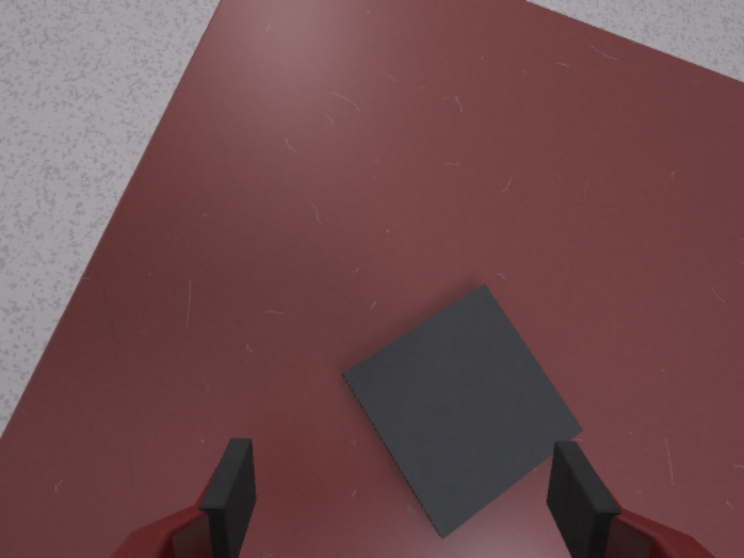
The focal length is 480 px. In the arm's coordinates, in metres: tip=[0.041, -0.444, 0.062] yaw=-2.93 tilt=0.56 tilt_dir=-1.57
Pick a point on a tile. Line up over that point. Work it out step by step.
Tile: pixel (461, 407)
Where the gripper would land: (370, 447)
Error right in the picture ~ 0.042 m
Error up in the picture ~ 0.019 m
Picture right, in the arm's axes = (cos(yaw), sin(yaw)) = (cos(-2.93), sin(-2.93)) = (-0.978, -0.210)
Picture up, in the arm's axes = (-sin(yaw), cos(yaw)) = (0.210, -0.978)
Move = error right * picture right + error up * picture up = 0.042 * (-0.978, -0.210) + 0.019 * (0.210, -0.978) = (-0.037, -0.027) m
New position = tip + move = (0.041, -0.444) + (-0.037, -0.027) = (0.004, -0.471) m
Length of the move = sqrt((-0.037)**2 + (-0.027)**2) = 0.046 m
Lined up already (within 0.02 m)? 0.046 >= 0.02, so no
